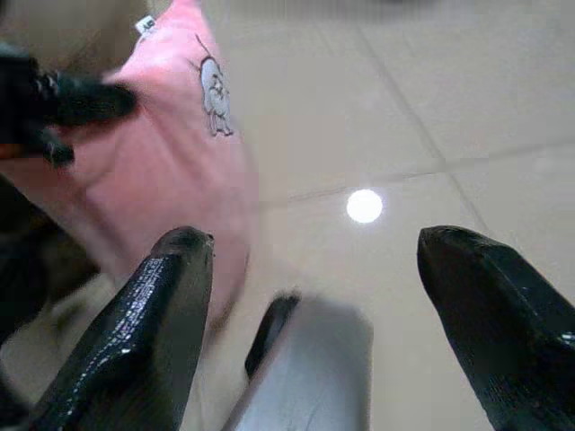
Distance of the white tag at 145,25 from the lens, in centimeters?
36.1
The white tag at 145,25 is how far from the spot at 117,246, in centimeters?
21.9
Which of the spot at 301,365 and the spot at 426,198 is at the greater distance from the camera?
spot at 426,198
